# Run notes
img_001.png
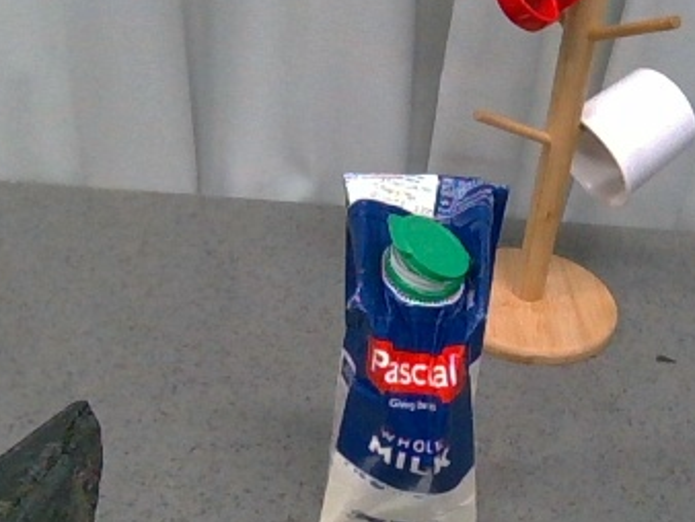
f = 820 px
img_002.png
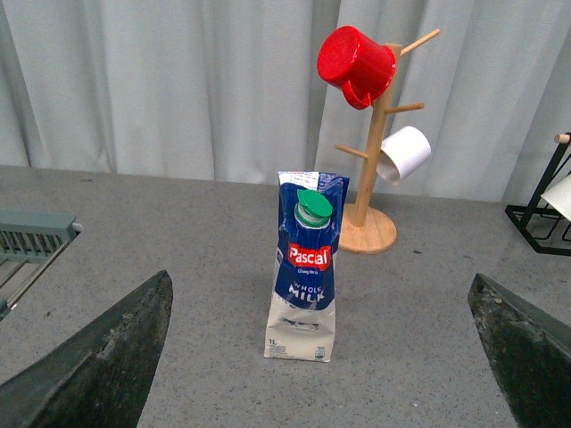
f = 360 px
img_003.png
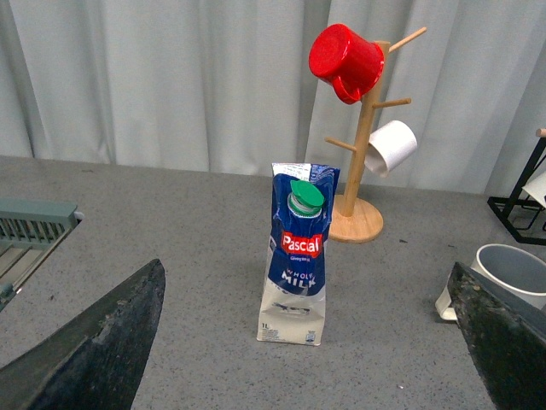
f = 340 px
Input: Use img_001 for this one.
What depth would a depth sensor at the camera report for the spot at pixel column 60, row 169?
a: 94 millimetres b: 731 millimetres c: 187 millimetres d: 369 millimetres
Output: b
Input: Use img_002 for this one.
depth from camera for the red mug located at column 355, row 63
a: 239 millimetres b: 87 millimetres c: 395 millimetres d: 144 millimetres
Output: c
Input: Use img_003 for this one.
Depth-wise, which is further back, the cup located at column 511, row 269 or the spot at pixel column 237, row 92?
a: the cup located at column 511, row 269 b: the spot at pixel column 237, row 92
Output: b
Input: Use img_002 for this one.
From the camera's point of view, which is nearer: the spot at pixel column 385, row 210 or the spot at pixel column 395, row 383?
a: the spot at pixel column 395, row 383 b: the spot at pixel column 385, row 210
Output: a
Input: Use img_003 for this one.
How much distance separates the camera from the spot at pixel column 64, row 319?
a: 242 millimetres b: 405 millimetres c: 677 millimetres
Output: b
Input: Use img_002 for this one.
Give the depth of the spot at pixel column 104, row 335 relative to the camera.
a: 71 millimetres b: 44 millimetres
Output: a
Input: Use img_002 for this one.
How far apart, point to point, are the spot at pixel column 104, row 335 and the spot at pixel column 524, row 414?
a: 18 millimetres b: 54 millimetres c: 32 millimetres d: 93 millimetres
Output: d
